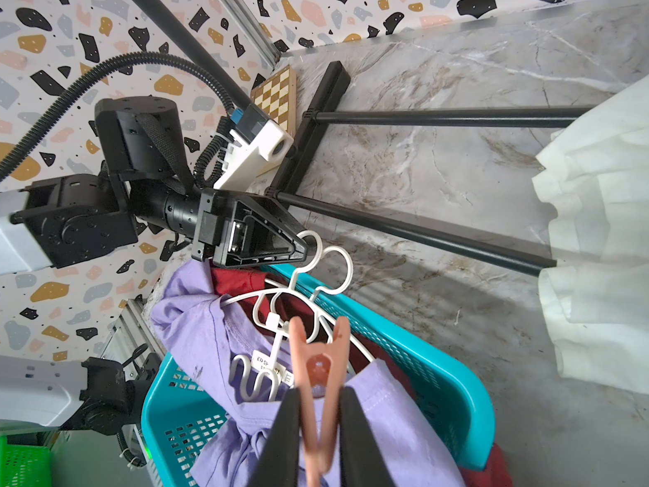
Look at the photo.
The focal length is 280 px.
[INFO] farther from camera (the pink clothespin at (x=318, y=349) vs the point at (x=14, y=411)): The point at (x=14, y=411)
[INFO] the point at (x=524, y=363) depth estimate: 0.265 m
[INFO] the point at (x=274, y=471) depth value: 0.062 m
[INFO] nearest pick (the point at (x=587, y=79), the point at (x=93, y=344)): The point at (x=587, y=79)
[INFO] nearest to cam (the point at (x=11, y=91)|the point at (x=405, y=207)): The point at (x=405, y=207)
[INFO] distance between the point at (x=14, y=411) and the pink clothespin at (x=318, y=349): 0.467 m
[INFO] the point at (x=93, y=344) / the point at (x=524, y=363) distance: 0.882 m
